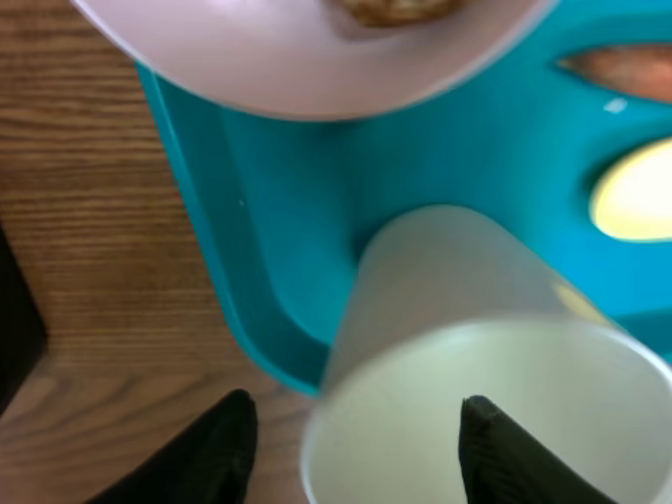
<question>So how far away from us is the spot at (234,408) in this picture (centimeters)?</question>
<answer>About 8.4cm from the camera.</answer>
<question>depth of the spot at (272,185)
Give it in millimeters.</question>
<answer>154mm, roughly.</answer>
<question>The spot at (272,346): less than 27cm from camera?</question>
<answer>yep</answer>
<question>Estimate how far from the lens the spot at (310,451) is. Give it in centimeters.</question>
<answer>Close to 8.7cm.</answer>
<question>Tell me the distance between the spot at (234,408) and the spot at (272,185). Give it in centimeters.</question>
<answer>Best guess: 8.6cm.</answer>
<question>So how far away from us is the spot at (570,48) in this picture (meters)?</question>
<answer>The depth is 0.129m.</answer>
